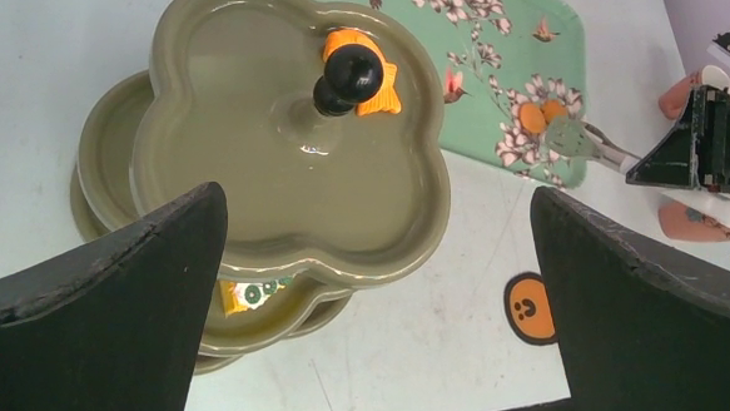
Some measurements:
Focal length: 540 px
[request] How far does the top tier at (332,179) lie from the point of view of this shot? Reply in plain English.
[reply] Looking through the camera, the top tier is about 310 mm away.
[request] How far left or right should I steer the arm to line up with the top tier? Reply in plain English.
[reply] The off-center distance of the top tier from the gripper centerline is 26 mm left.
